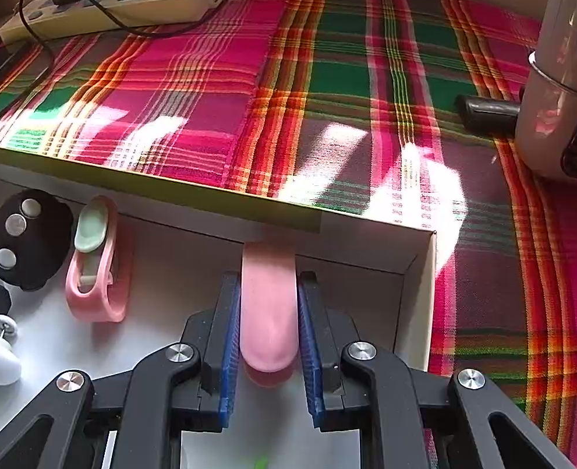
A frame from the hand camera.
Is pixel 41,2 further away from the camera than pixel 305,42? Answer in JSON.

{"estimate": true}

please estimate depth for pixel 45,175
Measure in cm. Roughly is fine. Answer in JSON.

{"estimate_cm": 14}

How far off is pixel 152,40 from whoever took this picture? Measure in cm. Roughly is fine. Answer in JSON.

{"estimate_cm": 24}

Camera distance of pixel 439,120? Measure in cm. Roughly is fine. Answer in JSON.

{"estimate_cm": 19}

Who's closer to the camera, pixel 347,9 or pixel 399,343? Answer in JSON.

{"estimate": "pixel 399,343"}

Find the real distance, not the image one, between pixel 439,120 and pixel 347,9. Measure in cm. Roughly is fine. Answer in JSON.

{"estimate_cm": 15}

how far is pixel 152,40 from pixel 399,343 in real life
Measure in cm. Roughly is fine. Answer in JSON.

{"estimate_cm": 27}

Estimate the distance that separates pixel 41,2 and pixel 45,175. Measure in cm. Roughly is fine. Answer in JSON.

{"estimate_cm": 32}

